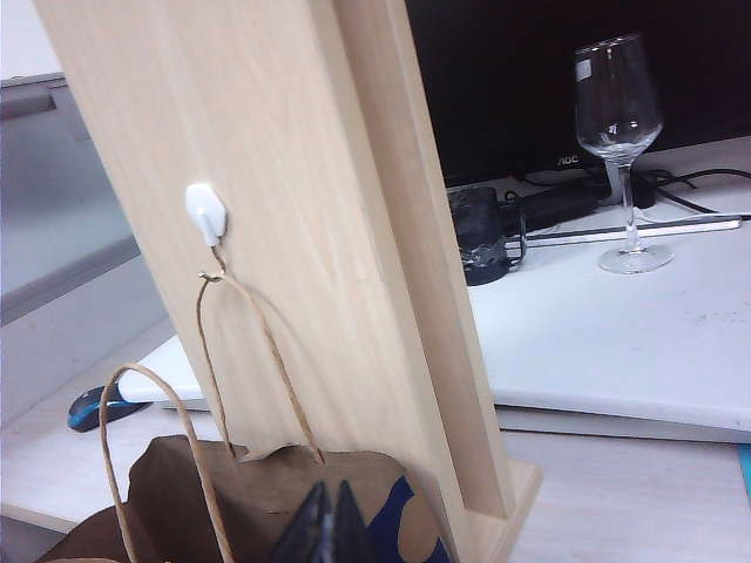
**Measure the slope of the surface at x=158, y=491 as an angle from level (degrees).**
56°.

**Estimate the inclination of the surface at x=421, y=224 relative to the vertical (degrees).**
1°.

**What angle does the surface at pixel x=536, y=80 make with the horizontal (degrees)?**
88°.

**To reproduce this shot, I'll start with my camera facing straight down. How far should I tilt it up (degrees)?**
68°.

